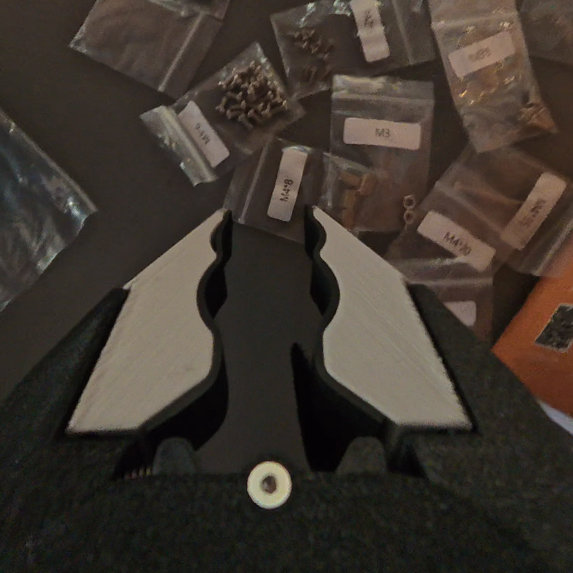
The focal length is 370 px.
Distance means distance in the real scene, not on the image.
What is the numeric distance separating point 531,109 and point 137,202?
0.166 m

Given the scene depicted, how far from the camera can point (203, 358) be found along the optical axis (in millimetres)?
76

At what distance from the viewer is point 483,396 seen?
71 millimetres

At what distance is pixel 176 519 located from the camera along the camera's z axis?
2.01 inches

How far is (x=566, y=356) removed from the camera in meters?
0.108

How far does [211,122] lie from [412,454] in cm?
14.3

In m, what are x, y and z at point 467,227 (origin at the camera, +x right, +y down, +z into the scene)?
(0.069, -0.024, 0.143)

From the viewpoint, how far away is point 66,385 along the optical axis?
0.070m

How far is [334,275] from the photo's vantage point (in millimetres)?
99

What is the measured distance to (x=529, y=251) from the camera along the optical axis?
14.3 centimetres

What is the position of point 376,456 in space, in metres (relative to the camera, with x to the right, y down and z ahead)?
(0.014, 0.026, 0.062)

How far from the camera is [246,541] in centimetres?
5.0

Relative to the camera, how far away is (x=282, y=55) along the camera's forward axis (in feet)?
0.493

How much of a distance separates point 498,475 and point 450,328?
0.102ft

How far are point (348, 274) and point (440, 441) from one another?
45mm

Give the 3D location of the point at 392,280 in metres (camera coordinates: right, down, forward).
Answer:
(0.027, -0.002, 0.097)
